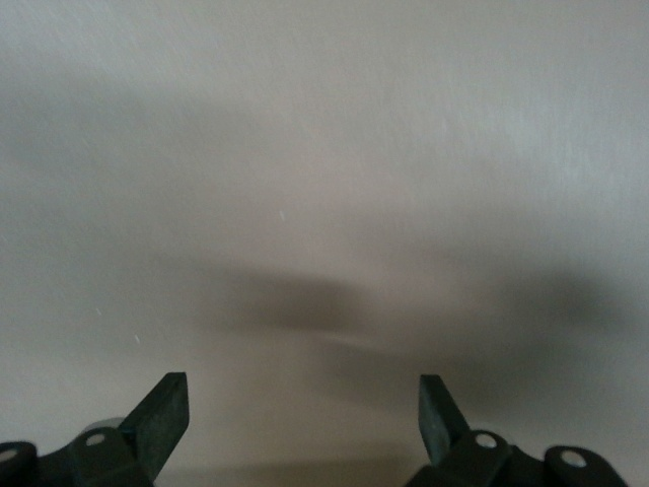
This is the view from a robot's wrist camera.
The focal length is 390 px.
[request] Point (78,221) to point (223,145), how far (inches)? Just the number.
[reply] 3.4
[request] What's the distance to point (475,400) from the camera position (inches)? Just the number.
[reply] 9.3
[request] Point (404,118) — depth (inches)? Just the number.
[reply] 7.5
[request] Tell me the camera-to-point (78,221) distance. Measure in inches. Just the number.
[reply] 7.9
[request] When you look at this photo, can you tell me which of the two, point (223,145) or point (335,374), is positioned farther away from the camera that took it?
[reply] point (335,374)
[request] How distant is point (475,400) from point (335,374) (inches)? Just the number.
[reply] 3.4
